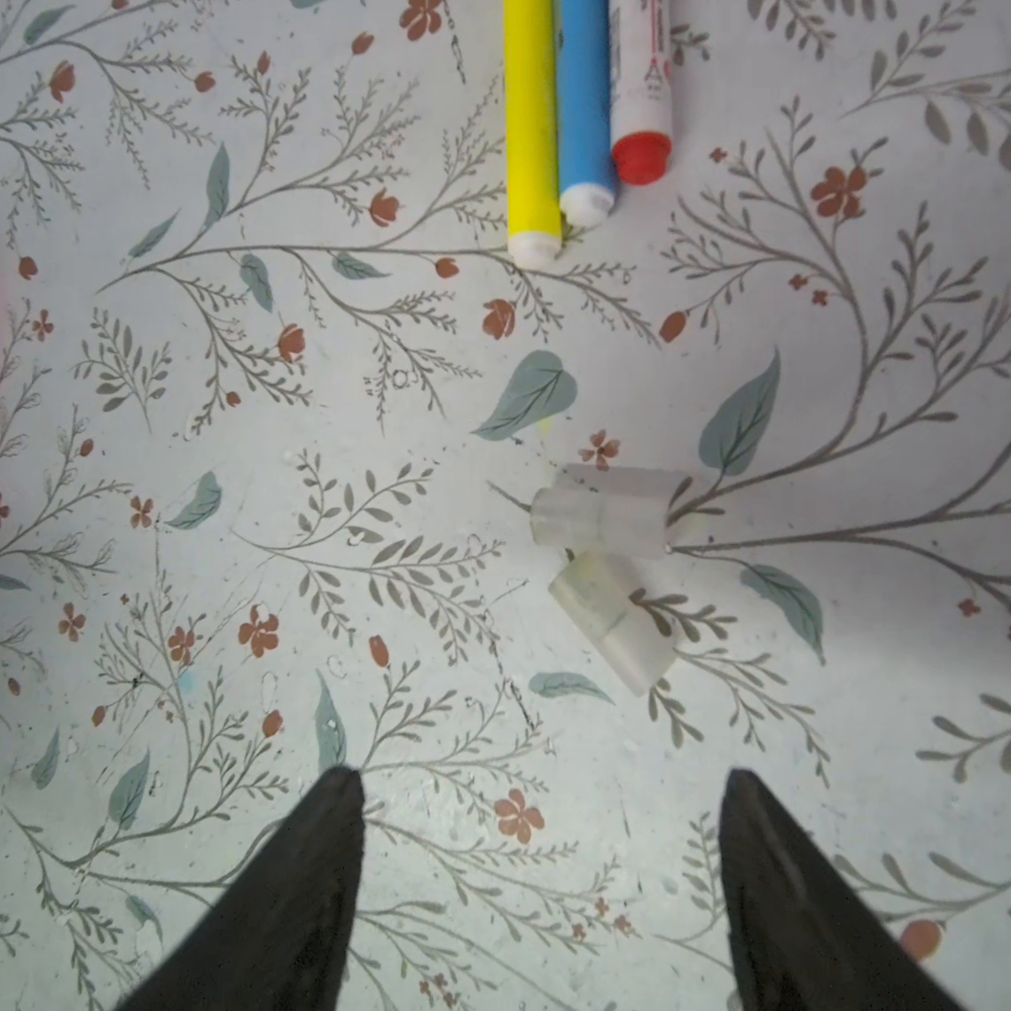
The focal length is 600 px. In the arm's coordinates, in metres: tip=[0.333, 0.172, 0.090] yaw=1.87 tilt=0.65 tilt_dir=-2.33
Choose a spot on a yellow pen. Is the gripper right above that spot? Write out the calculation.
Yellow pen: pixel (531, 107)
Where the gripper would land: (627, 681)
Gap right in the picture: about -0.022 m
Gap up in the picture: about 0.150 m
Picture right, in the arm's axes = (cos(yaw), sin(yaw)) = (cos(1.87), sin(1.87)) = (-0.295, 0.956)
Picture up, in the arm's axes = (-sin(yaw), cos(yaw)) = (-0.956, -0.295)
Move = gap right * picture right + gap up * picture up = -0.022 * (-0.295, 0.956) + 0.150 * (-0.956, -0.295) = (-0.137, -0.065) m
New position = tip + move = (0.333, 0.172) + (-0.137, -0.065) = (0.196, 0.107) m
Length of the move = sqrt((-0.137)^2 + (-0.065)^2) = 0.152 m
Lined up (within 0.02 m)? 0.152 >= 0.02, so no
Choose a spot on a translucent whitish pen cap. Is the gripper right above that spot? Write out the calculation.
Translucent whitish pen cap: pixel (590, 587)
Where the gripper would land: (627, 681)
Gap right in the picture: about -0.010 m
Gap up in the picture: about 0.024 m
Picture right, in the arm's axes = (cos(yaw), sin(yaw)) = (cos(1.87), sin(1.87)) = (-0.295, 0.956)
Picture up, in the arm's axes = (-sin(yaw), cos(yaw)) = (-0.956, -0.295)
Move = gap right * picture right + gap up * picture up = -0.010 * (-0.295, 0.956) + 0.024 * (-0.956, -0.295) = (-0.020, -0.017) m
New position = tip + move = (0.333, 0.172) + (-0.020, -0.017) = (0.313, 0.155) m
Length of the move = sqrt((-0.020)^2 + (-0.017)^2) = 0.026 m
Lined up (within 0.02 m)? 0.026 >= 0.02, so no
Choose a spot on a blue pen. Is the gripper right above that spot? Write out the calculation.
Blue pen: pixel (584, 44)
Where the gripper would land: (627, 681)
Gap right in the picture: about -0.005 m
Gap up in the picture: about 0.163 m
Picture right, in the arm's axes = (cos(yaw), sin(yaw)) = (cos(1.87), sin(1.87)) = (-0.295, 0.956)
Picture up, in the arm's axes = (-sin(yaw), cos(yaw)) = (-0.956, -0.295)
Move = gap right * picture right + gap up * picture up = -0.005 * (-0.295, 0.956) + 0.163 * (-0.956, -0.295) = (-0.154, -0.053) m
New position = tip + move = (0.333, 0.172) + (-0.154, -0.053) = (0.179, 0.119) m
Length of the move = sqrt((-0.154)^2 + (-0.053)^2) = 0.163 m
Lined up (within 0.02 m)? 0.163 >= 0.02, so no
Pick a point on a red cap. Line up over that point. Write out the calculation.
Red cap: pixel (644, 152)
Where the gripper would land: (627, 681)
Gap right in the picture: about 0.009 m
Gap up in the picture: about 0.132 m
Picture right, in the arm's axes = (cos(yaw), sin(yaw)) = (cos(1.87), sin(1.87)) = (-0.295, 0.956)
Picture up, in the arm's axes = (-sin(yaw), cos(yaw)) = (-0.956, -0.295)
Move = gap right * picture right + gap up * picture up = 0.009 * (-0.295, 0.956) + 0.132 * (-0.956, -0.295) = (-0.129, -0.030) m
New position = tip + move = (0.333, 0.172) + (-0.129, -0.030) = (0.204, 0.142) m
Length of the move = sqrt((-0.129)^2 + (-0.030)^2) = 0.132 m
Lined up before the move (within 0.02 m)? 0.132 >= 0.02, so no
